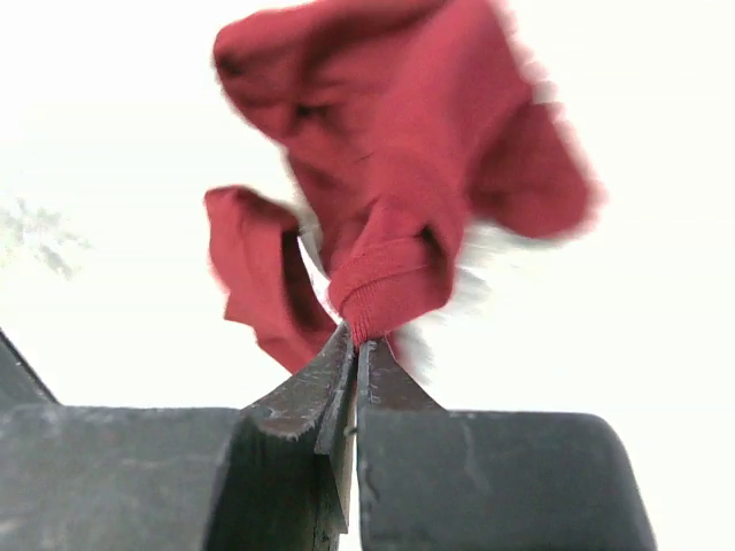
Determine whether the point at 102,351 is positioned farther from the camera than the point at 677,331. Yes or no?
Yes.
how far away is the point at 492,258 from the camera in this shot
Report lengths in cm. No need to be exact. Say it as you would aloud.
Thirty-five centimetres.
Is the point at 570,409 or is the point at 23,93 the farther one from the camera?
The point at 23,93.
Which one is farther, camera-wise: the point at 667,411 or the point at 326,410?
The point at 667,411.
